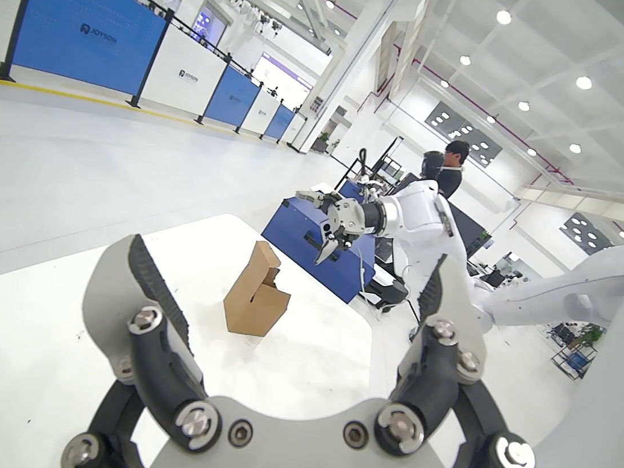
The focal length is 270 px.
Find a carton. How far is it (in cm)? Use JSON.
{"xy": [255, 296], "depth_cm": 46.8}
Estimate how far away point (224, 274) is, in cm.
63.7
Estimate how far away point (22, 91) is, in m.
2.054
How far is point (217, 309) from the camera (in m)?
0.536
